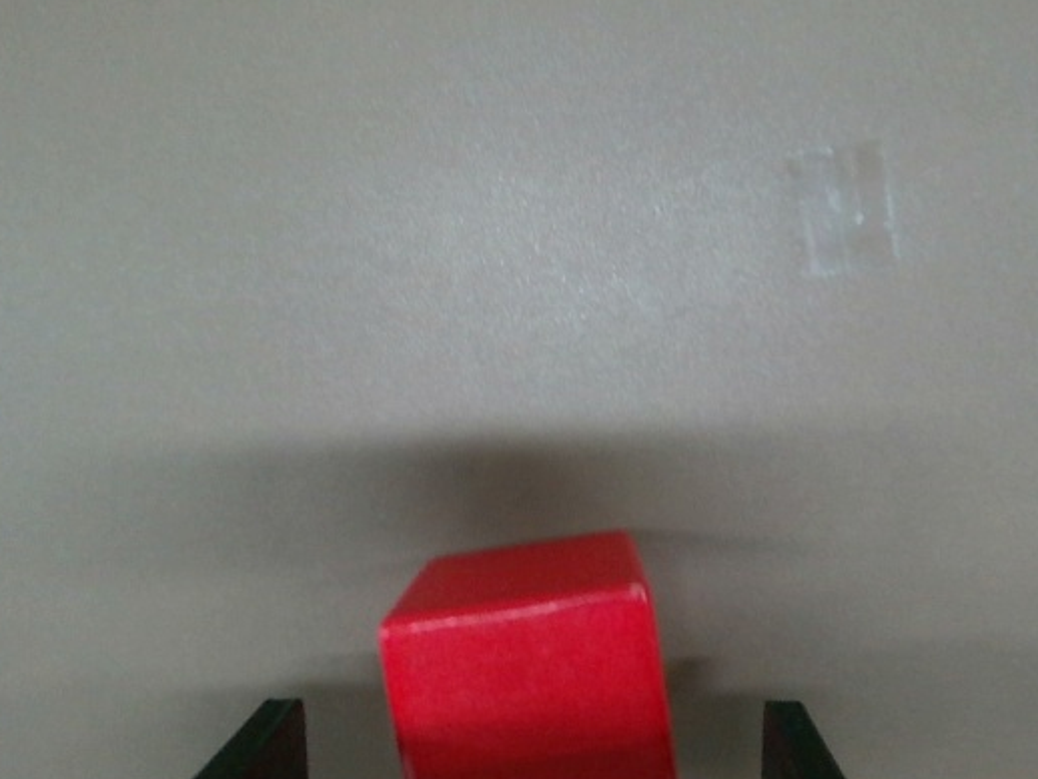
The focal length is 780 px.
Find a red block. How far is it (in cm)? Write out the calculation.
Location: (524, 667)
Opposite edges: (394, 722), (661, 680)
Apparent span = sqrt((661 - 394)^2 + (722 - 680)^2) = 270 px
Real span: about 4.9 cm
Depth = focal length * real span / apparent span = 780 * 4.9 / 270 = 14.2 cm
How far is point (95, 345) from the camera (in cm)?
17.9
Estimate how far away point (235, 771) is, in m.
0.122
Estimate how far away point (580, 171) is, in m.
0.180
